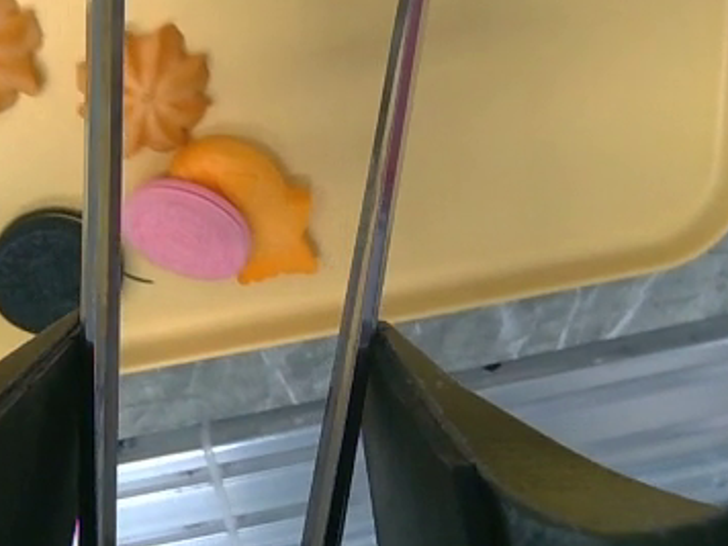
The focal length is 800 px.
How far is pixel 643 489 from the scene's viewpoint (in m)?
0.079

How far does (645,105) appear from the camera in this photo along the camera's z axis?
28.9 centimetres

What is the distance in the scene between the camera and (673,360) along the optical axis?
350 millimetres

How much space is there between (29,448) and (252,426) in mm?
227

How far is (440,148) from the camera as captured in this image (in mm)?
281

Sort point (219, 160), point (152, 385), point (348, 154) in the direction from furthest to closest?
point (152, 385), point (348, 154), point (219, 160)

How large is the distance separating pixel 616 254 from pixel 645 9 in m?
0.090

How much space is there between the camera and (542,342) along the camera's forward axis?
33.4 cm

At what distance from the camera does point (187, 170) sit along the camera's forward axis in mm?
250

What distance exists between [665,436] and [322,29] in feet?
0.774

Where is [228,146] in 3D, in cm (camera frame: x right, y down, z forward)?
(-4.4, -4.1, 25.6)

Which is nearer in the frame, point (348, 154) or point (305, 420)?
point (348, 154)

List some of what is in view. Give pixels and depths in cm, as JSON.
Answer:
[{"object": "pink round", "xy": [187, 230], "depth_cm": 25.5}, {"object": "black round", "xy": [29, 268], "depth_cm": 25.8}, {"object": "yellow tray", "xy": [528, 111], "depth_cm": 28.1}]

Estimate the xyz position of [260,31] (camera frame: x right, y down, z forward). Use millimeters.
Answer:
(-33, -77, 249)

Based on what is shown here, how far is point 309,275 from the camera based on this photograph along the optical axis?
29.4 centimetres

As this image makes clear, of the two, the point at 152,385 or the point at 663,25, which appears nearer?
the point at 663,25

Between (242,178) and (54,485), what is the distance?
153mm

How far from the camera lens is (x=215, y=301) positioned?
0.292m
